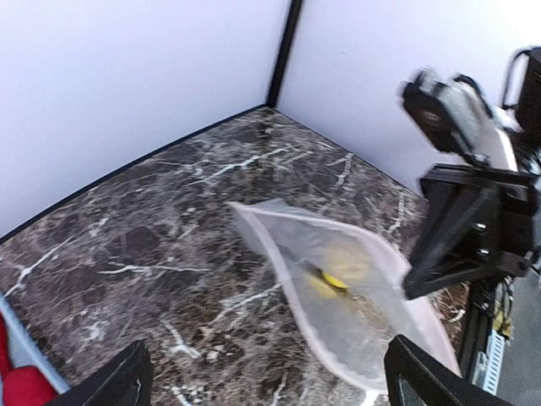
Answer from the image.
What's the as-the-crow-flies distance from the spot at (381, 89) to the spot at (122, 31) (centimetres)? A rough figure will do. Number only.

62

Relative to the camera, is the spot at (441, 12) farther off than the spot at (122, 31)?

yes

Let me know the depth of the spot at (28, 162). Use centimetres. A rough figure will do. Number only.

37

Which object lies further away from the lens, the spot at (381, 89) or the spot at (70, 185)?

spot at (381, 89)

